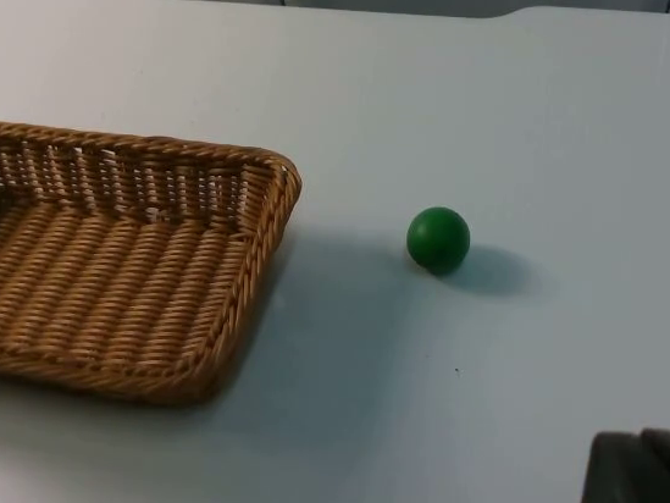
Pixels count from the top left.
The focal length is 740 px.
(1) What's the distance to the spot at <188, 211> from the camera position in mm? Answer in a sentence.
Solution: I'd say 556 mm.
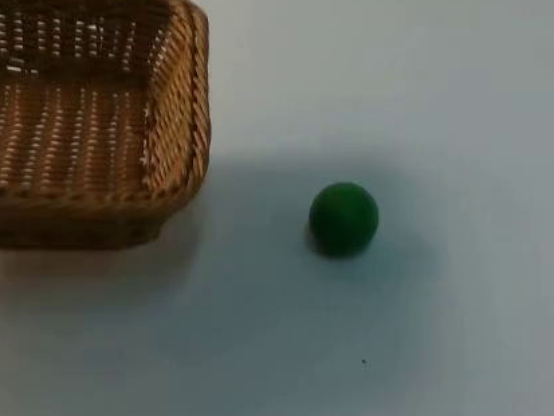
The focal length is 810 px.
(2) What's the distance to the spot at <187, 236> from the camera position in mm? Answer in a sentence.
Solution: I'd say 538 mm.
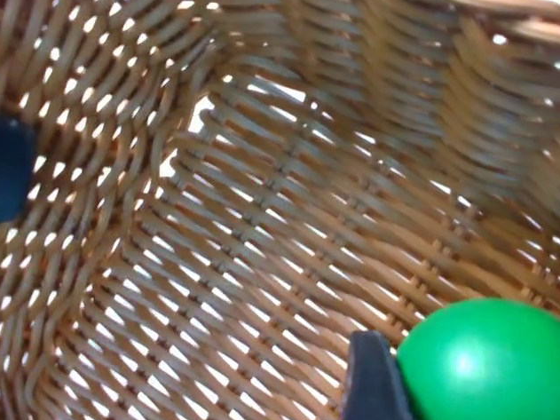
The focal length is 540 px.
(3) What's the distance to the spot at <375, 408> from the camera position in mm? Answer in a sentence.
Solution: I'd say 86 mm.
